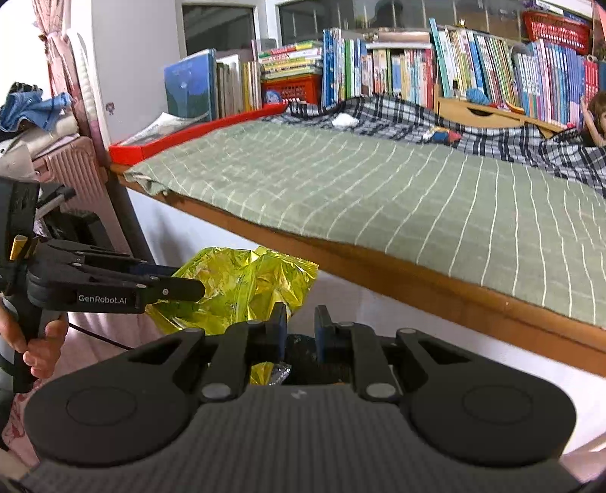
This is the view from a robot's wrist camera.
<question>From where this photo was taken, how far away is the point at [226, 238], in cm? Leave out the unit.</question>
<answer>48</answer>
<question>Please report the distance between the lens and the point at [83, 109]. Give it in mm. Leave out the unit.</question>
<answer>648</answer>
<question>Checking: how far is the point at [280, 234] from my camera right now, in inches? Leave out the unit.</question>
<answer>14</answer>
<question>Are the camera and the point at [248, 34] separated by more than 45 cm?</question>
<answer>Yes.</answer>
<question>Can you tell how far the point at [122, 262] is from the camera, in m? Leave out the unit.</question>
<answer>0.22</answer>
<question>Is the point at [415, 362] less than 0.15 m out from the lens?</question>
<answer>Yes.</answer>
